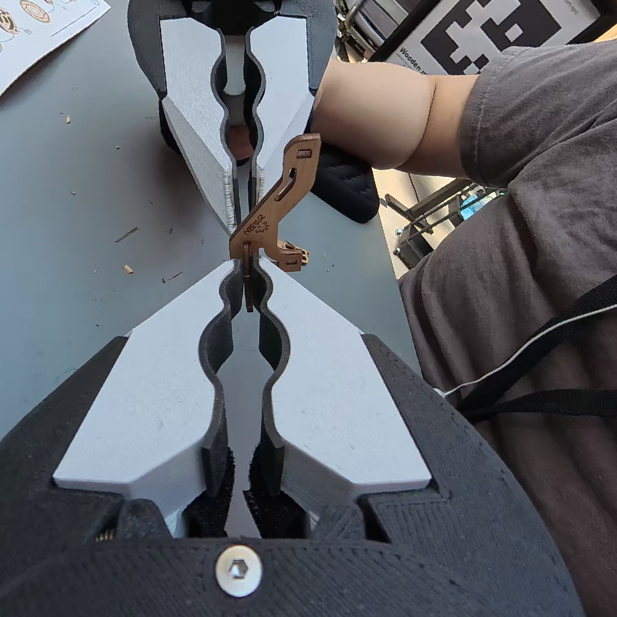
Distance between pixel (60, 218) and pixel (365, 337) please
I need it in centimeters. Just about 14.3 centimeters.
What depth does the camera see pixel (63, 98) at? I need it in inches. The camera is 7.2 inches from pixel (63, 98).
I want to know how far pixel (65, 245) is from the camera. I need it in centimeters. About 15.4 centimeters from the camera.
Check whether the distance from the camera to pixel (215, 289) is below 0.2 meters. Yes.
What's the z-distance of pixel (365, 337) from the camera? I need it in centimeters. I'd say 9.9 centimeters.
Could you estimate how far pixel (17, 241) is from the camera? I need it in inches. Approximately 5.5 inches.
